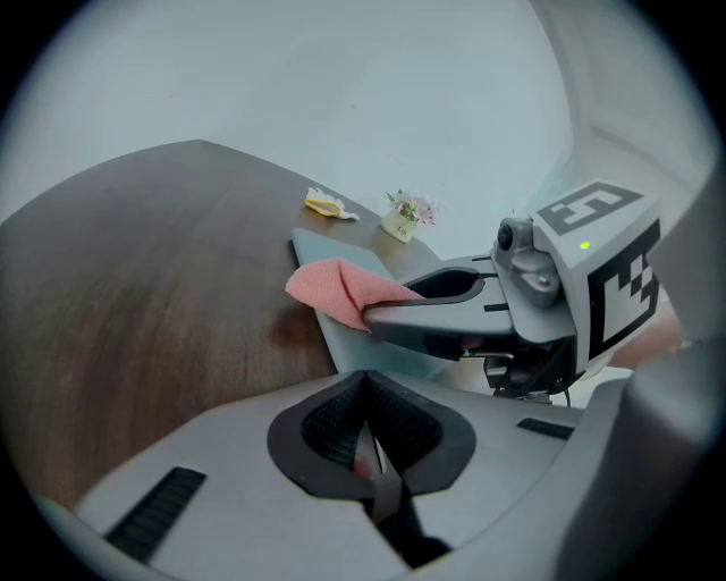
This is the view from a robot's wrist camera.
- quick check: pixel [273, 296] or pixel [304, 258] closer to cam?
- pixel [273, 296]
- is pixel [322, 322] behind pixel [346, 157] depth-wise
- no
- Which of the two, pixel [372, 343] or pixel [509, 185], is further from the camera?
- pixel [509, 185]
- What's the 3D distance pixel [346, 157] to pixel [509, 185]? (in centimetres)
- 117.4 cm
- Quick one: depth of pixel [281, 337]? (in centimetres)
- 11.9 cm
